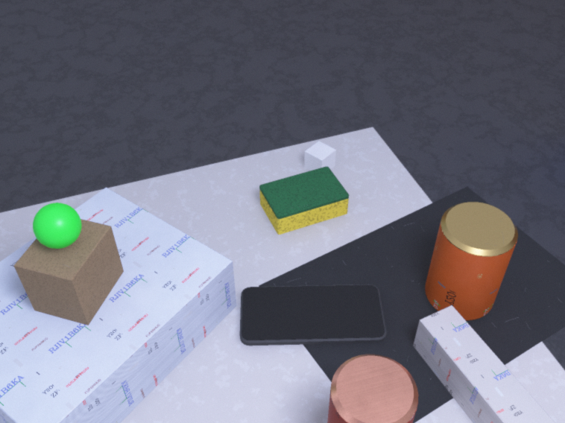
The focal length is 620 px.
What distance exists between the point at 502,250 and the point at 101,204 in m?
0.419

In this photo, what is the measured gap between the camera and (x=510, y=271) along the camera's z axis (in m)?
0.710

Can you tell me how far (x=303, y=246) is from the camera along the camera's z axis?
2.433ft

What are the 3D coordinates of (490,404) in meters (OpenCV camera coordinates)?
(0.181, 0.168, 0.542)

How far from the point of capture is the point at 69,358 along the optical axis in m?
0.545

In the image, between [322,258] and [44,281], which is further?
[322,258]

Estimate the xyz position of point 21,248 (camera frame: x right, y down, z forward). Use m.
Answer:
(-0.266, 0.038, 0.639)

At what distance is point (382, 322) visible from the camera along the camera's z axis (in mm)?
650

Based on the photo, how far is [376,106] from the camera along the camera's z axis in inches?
83.23

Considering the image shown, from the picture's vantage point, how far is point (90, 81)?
223.4 cm

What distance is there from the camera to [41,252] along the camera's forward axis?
1.795 feet

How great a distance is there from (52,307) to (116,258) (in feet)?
0.234

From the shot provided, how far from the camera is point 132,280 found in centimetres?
60.8

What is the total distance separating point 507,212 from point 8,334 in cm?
147.2

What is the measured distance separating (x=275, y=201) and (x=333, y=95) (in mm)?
1479

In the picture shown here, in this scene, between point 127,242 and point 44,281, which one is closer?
point 44,281

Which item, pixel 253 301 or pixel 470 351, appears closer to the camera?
pixel 470 351
